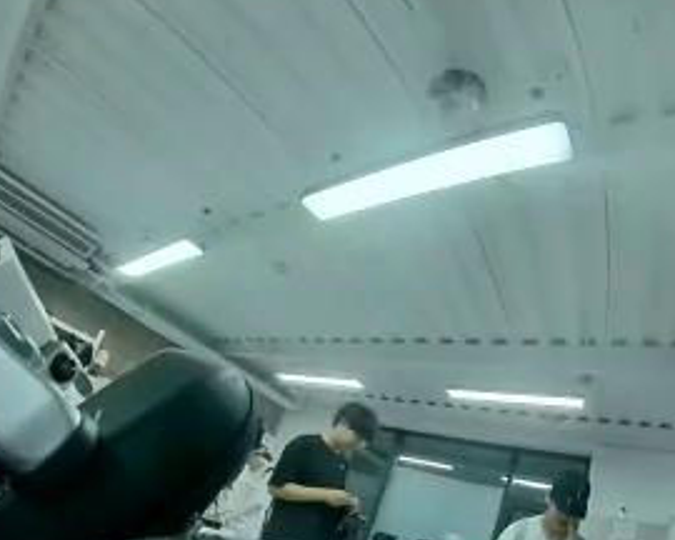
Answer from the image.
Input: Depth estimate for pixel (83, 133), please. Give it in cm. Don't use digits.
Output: Two hundred twenty-five centimetres
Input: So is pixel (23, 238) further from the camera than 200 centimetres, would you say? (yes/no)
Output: Yes
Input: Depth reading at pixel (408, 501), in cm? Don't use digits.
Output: Four hundred forty-two centimetres
